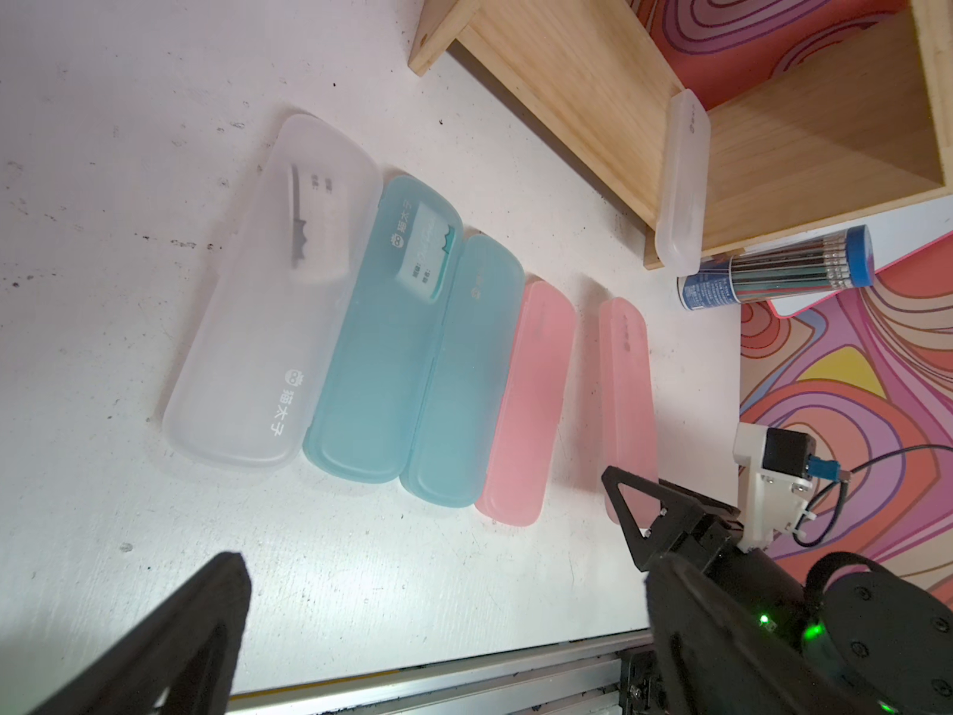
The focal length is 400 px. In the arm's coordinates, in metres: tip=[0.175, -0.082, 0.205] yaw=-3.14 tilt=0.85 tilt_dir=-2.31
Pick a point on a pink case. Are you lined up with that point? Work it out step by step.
Pink case: at (509, 502)
Where the gripper would land if lowered straight down: (273, 474)
Offset right in the image ~ 0.199 m
Offset up in the image ~ -0.043 m
Image right, in the arm's axes = (cos(yaw), sin(yaw)) = (cos(-3.14), sin(-3.14)) = (-1.000, -0.002)
Image up, in the arm's axes = (-sin(yaw), cos(yaw)) = (0.002, -1.000)
Move = offset right * image right + offset up * image up = 0.199 * (-1.000, -0.002) + (-0.043) * (0.002, -1.000) = (-0.199, 0.043) m
Target = tip + move = (0.175, -0.082) + (-0.199, 0.043) = (-0.024, -0.039) m
Length of the move = sqrt((-0.199)**2 + 0.043**2) = 0.204 m
Lined up (within 0.02 m)? 0.204 >= 0.02, so no
